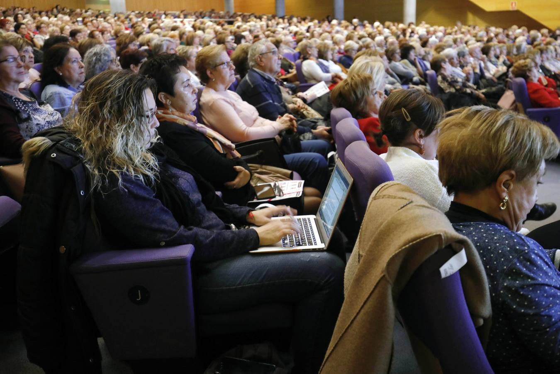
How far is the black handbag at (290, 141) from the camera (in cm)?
327.7
